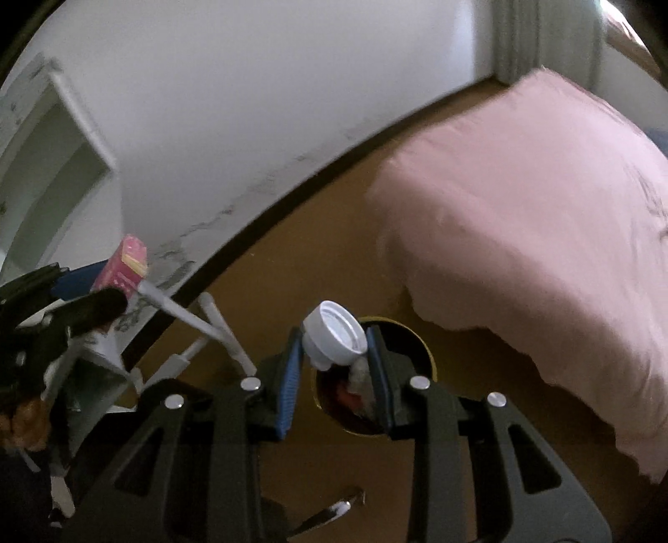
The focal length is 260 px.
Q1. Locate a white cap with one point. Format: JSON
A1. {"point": [334, 336]}

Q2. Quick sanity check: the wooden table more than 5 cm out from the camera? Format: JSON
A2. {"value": null}

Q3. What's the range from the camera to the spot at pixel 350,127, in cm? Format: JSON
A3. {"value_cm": 99.9}

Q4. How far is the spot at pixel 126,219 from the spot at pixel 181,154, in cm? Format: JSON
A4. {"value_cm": 26.4}

